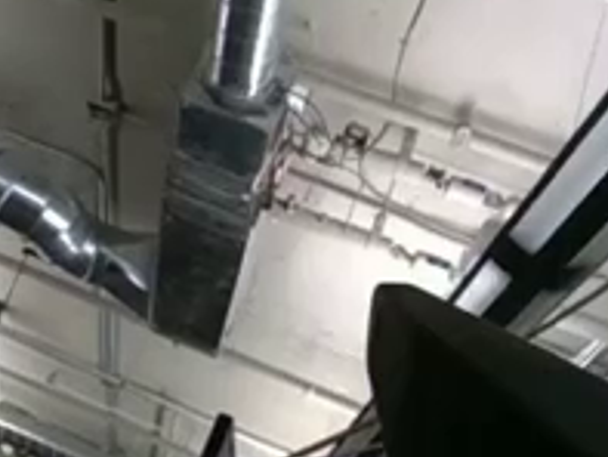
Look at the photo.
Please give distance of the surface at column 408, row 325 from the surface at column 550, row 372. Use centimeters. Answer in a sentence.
The surface at column 408, row 325 and the surface at column 550, row 372 are 1.6 centimeters apart.
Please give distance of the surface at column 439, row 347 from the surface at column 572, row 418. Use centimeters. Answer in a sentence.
The surface at column 439, row 347 and the surface at column 572, row 418 are 1.6 centimeters apart.
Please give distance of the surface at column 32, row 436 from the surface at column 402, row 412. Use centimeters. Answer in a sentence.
The surface at column 32, row 436 and the surface at column 402, row 412 are 571.5 centimeters apart.
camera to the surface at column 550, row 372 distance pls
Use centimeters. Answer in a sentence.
From the viewpoint of this photo, the surface at column 550, row 372 is 8.8 centimeters away.
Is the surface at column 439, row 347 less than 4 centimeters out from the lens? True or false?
false
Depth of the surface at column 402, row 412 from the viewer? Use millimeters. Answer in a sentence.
From the lens, the surface at column 402, row 412 is about 101 millimeters away.
